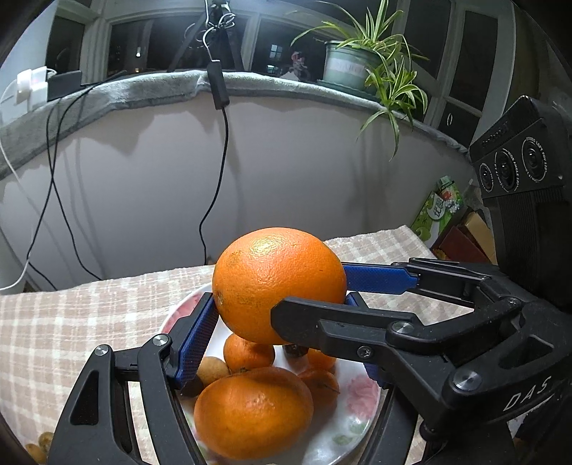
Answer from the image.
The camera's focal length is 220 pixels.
The extra depth of the surface at column 425, row 253 over the surface at column 294, row 356 is 16.1 centimeters.
A string stretched from the surface at column 294, row 356 to the surface at column 178, row 240 would measure 31.3 centimeters.
When the surface at column 315, row 148 and the surface at column 107, row 202 are compared by distance to the camera, the closer is the surface at column 107, row 202.
